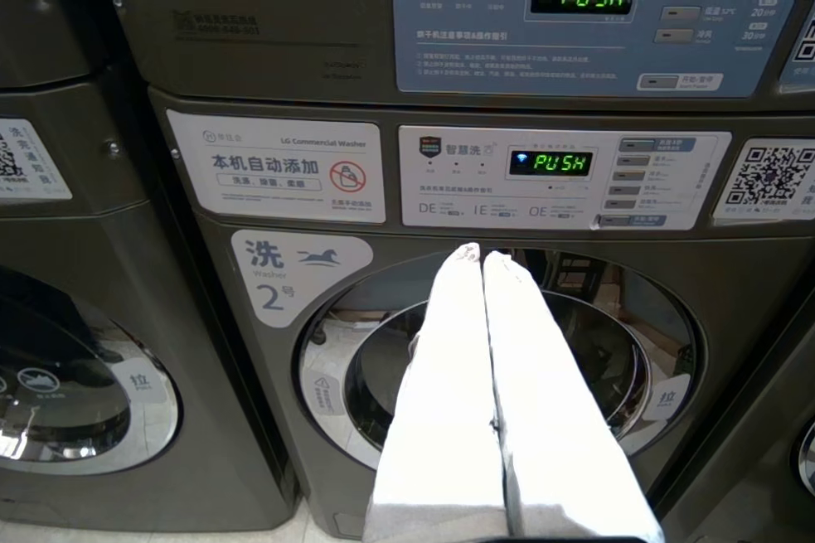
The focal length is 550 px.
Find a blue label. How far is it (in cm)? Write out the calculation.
Location: (680, 48)
Endpoints: (395, 48), (773, 48)
Size in pixels = 773 − 395 = 378 px
Actual size ≈ 27.7 cm
Depth = focal length × actual size / size in pixels = 550 × 27.7 / 378 = 40.3 cm
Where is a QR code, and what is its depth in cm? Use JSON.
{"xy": [775, 167], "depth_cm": 48.0}
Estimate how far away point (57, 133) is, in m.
0.490
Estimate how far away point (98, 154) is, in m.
0.517
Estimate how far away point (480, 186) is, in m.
0.488
